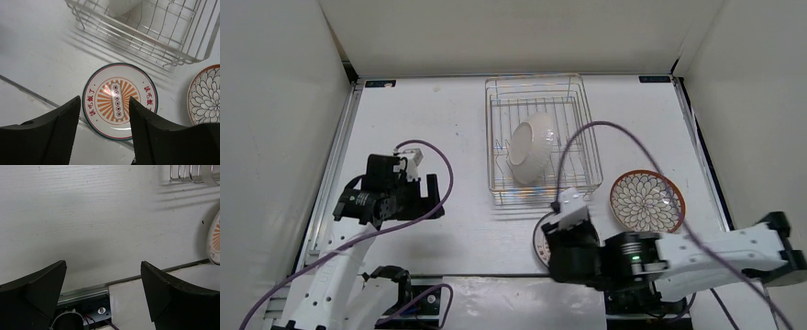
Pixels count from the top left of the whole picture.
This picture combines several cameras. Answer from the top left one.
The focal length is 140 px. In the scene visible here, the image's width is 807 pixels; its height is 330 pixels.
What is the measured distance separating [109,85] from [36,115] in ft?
0.594

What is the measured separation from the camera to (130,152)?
30.8 cm

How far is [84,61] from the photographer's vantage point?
1.114 ft

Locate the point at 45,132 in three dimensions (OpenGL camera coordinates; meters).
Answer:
(-0.033, -0.025, -0.069)

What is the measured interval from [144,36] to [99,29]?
0.155 m

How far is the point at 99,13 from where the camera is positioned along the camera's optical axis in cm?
24.3

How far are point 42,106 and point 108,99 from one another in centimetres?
15.5

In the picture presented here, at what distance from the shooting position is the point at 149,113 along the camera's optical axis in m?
0.097

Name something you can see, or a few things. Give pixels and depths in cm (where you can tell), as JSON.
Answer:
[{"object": "silver wire dish rack", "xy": [154, 37]}, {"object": "white-backed round plate", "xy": [120, 7], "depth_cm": 26.3}]

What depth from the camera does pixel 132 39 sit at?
0.362 m

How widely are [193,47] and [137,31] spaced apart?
22.6 cm

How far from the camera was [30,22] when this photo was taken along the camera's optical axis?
13.56 inches

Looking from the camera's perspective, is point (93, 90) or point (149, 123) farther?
point (93, 90)

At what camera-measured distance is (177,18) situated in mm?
381

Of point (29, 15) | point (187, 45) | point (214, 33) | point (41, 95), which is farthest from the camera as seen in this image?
point (187, 45)

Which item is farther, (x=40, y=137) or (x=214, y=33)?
(x=214, y=33)

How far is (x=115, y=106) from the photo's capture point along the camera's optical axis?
32.3cm

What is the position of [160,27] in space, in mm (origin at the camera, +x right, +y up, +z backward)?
(142, 159, -375)
